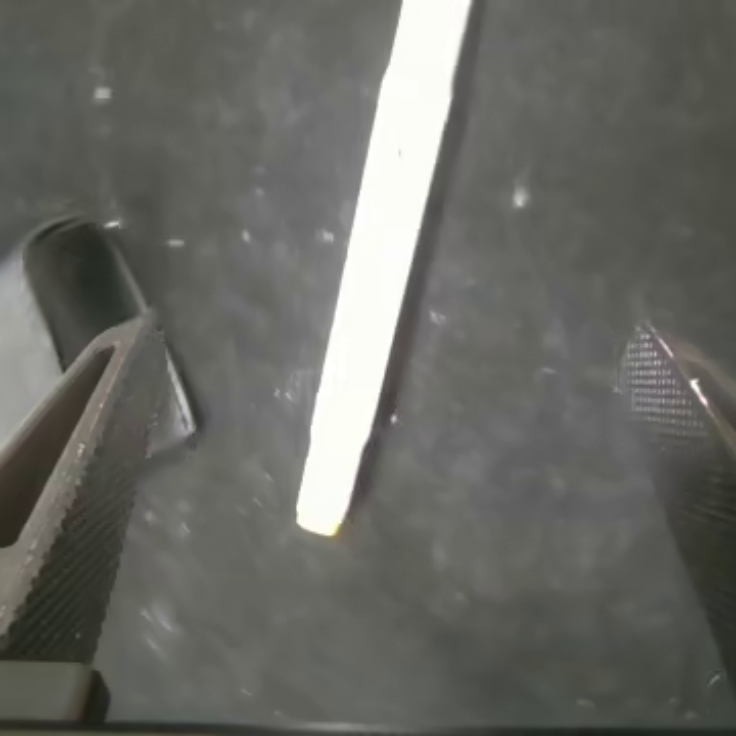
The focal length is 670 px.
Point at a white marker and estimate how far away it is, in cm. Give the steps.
Position in the image: (414, 105)
Opposite edges: (349, 257), (407, 270)
Apparent span = sqrt((407 - 349)**2 + (270 - 257)**2) = 59 px
Actual span ~ 1.5 cm
Distance from the camera = focal length * actual span / apparent span = 670 * 1.5 / 59 = 17.0 cm
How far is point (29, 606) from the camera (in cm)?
7.6
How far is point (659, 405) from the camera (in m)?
0.12
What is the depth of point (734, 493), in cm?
9.5
